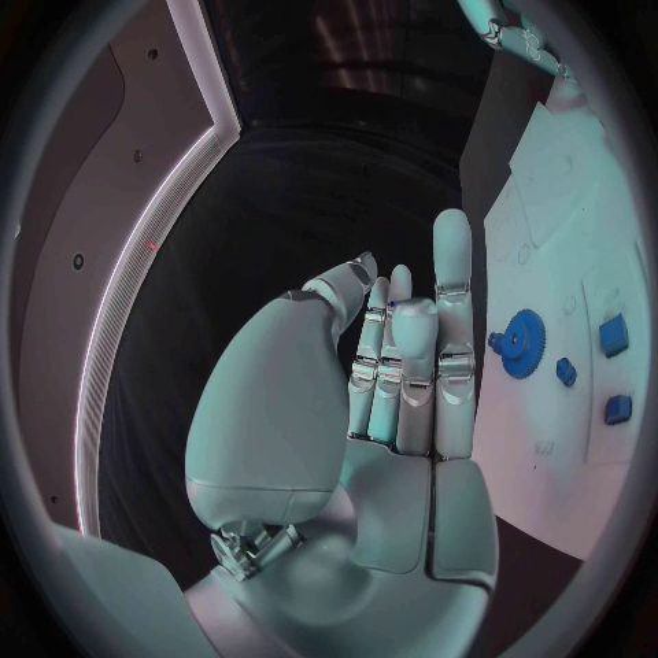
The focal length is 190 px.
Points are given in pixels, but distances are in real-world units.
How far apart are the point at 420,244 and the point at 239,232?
764mm

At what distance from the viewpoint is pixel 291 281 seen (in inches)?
25.41

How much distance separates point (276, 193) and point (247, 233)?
209 mm

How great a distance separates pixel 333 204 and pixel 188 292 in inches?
28.56

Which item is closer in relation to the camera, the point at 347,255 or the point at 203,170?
the point at 347,255

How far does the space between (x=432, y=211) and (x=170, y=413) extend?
129.6 cm

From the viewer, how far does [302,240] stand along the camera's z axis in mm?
683

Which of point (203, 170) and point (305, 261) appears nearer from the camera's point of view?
point (305, 261)

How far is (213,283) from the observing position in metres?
0.699

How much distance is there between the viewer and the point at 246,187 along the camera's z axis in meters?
0.826

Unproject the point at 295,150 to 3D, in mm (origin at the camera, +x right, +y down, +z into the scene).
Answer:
(-205, -807, 850)

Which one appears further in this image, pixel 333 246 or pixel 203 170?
pixel 203 170

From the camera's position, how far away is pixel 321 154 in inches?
31.88

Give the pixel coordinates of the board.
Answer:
(547,180)

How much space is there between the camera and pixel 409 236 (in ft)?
2.073

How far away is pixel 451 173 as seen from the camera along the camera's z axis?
2.323ft

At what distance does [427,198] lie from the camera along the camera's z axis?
2.204ft

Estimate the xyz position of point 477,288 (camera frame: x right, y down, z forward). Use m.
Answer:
(0.274, -0.063, 0.286)
